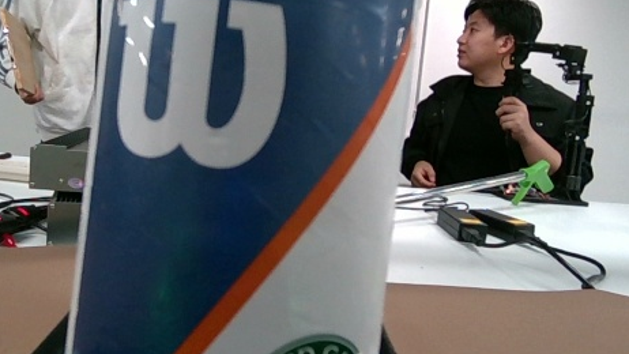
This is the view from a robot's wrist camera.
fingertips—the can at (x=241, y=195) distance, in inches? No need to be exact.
3in
